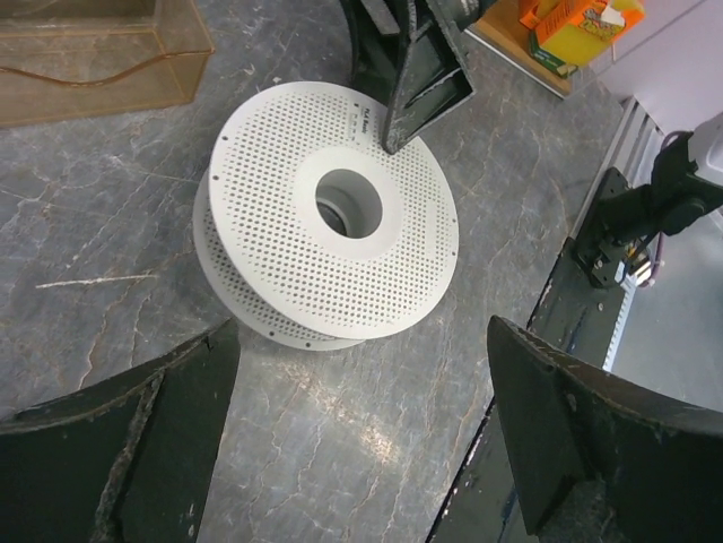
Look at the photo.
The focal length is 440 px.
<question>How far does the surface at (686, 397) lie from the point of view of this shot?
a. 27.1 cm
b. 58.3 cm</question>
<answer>b.</answer>
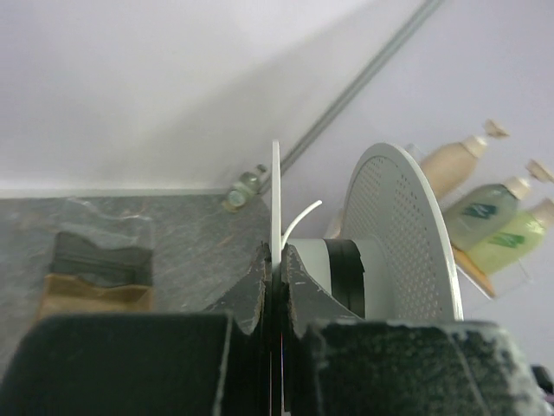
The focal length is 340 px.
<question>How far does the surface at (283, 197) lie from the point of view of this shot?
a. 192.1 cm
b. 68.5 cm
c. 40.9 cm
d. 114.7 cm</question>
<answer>d.</answer>
